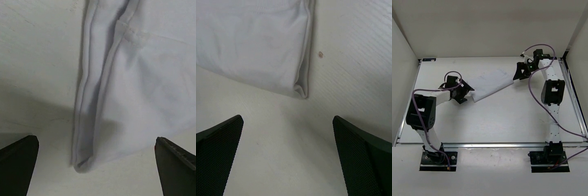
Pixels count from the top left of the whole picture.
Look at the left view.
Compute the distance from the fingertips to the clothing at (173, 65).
around 0.104 m
